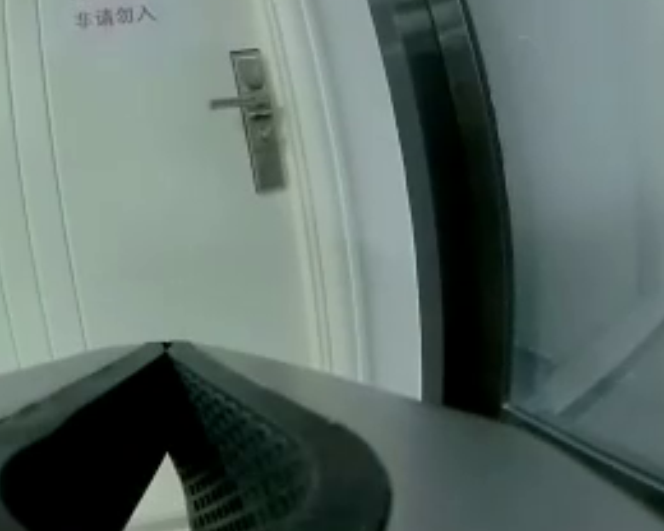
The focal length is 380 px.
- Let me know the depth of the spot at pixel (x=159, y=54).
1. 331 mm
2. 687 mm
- 2
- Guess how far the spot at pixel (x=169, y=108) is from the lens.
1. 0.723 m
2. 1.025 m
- 1
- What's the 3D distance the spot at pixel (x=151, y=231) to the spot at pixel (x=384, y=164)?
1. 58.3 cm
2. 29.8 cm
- 1
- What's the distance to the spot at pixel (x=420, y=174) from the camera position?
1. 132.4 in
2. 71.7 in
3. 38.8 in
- 3
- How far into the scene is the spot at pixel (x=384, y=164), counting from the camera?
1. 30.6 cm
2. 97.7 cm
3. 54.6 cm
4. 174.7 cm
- 2
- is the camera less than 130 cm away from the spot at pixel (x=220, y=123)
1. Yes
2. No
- 1
